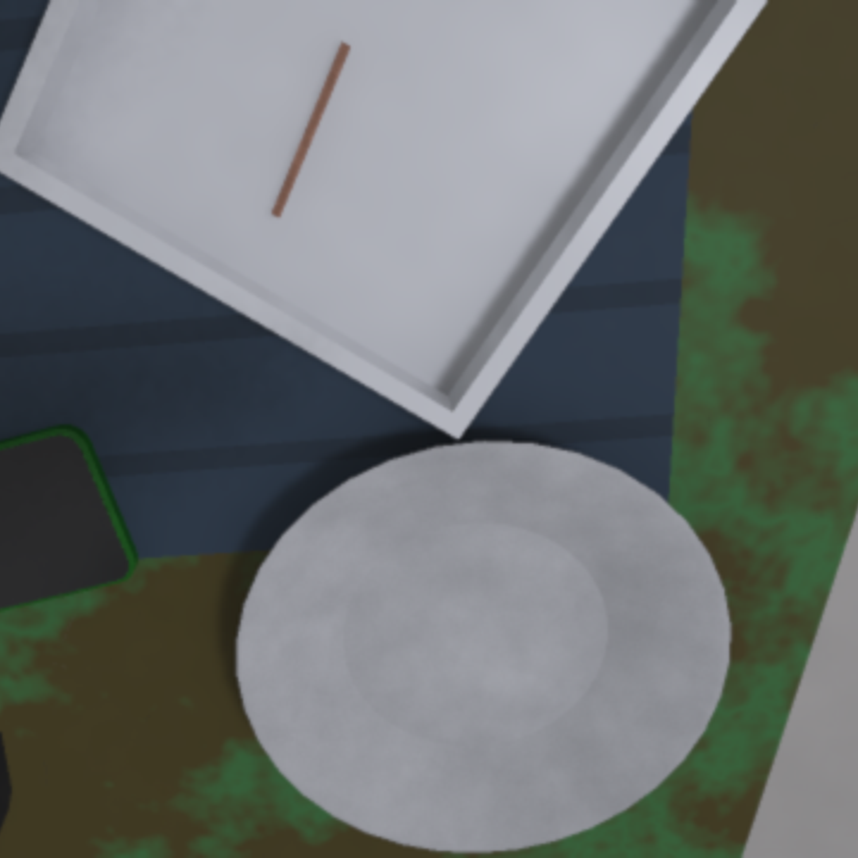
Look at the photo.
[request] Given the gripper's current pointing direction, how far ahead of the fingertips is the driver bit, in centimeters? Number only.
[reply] 21
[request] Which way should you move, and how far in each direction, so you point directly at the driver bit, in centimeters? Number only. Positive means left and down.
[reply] 2, -7
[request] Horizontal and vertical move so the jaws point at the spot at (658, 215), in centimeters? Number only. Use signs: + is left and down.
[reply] -9, -4
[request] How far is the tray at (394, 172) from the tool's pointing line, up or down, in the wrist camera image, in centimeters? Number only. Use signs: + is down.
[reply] -5
